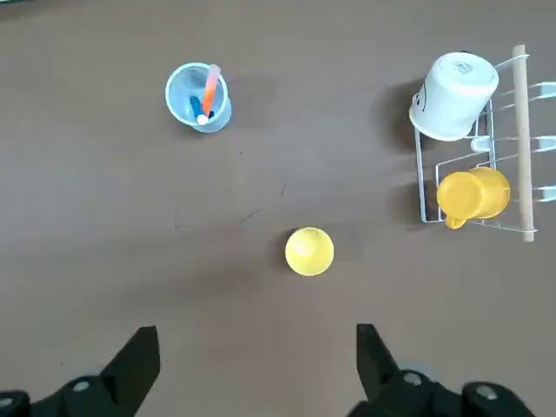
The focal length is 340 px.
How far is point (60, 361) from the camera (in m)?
0.618
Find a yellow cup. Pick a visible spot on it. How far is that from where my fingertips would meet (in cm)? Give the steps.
Where the fingertips would meet: pixel (260, 327), depth ≈ 15.6 cm
Yellow cup: pixel (310, 250), depth ≈ 54.5 cm
Ahead = object depth - fingertip depth = 54.5 - 15.6 = 38.9 cm
Right of the fingertips ≈ 5.9 cm
Down from the fingertips ≈ 1.1 cm
Total distance = √(ahead² + right² + down²) = √(38.9² + 5.9² + 1.1²) = 39.4 cm
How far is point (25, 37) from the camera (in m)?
0.562
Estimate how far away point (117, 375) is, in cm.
10.7
